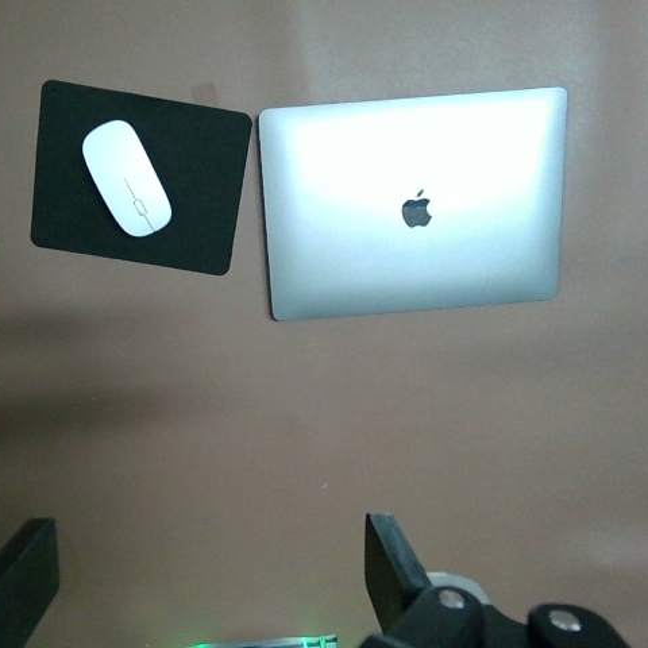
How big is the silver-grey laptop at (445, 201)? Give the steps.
Physical size: about 30.2 cm
Opposite edges: (266, 215), (561, 193)
Size in the image = sqrt((561 - 266)^2 + (215 - 193)^2) = 296 px
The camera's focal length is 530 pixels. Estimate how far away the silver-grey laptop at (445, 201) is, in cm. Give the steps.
Depth = focal length * physical size / size in the image = 530 * 30.2 / 296 = 54.1 cm
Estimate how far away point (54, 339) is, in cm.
55.7
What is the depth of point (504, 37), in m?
0.498
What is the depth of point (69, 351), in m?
0.560
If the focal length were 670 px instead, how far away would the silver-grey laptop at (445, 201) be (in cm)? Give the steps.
Depth = focal length * physical size / size in the image = 670 * 30.2 / 296 = 68.4 cm
